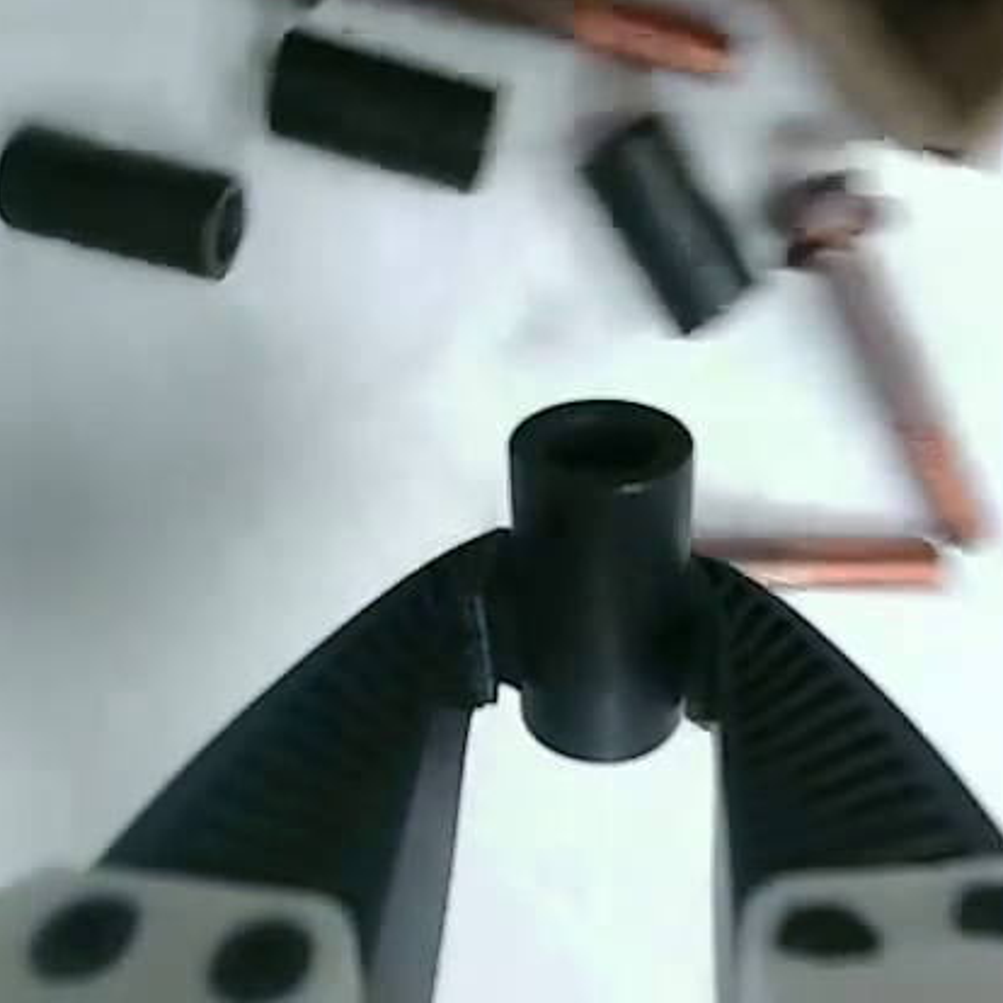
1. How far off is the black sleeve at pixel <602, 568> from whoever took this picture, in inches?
I'd say 4.7 inches.
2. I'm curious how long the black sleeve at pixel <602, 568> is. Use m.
Roughly 0.044 meters at its longest.
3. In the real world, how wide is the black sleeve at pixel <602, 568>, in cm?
It measures about 2.4 centimeters.
